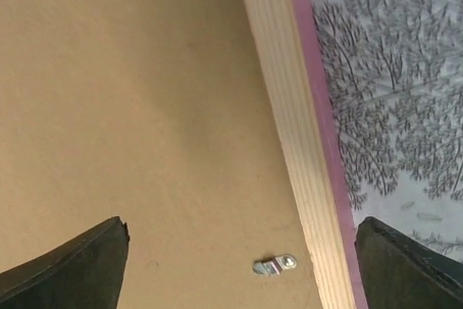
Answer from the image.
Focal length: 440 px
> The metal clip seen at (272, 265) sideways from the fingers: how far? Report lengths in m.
0.015 m to the right.
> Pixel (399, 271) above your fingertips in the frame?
No.
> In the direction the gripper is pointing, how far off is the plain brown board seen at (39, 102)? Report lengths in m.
0.086 m.
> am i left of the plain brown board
No.
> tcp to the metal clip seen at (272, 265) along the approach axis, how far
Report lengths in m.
0.018 m.
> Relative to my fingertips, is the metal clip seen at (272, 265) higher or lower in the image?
Lower.
